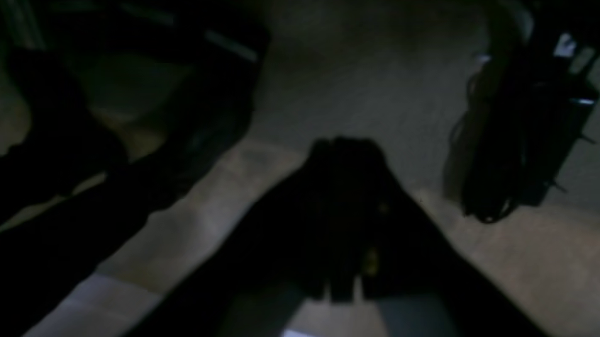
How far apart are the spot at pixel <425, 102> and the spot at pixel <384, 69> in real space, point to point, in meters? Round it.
I get 0.09m.
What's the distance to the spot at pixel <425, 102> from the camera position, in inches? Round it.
Approximately 26in.
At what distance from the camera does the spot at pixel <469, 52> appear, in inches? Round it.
The depth is 23in.
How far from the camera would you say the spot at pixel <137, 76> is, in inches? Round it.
Roughly 30in.
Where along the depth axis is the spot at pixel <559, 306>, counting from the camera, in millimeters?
Approximately 786mm.
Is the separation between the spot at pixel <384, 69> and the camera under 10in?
No
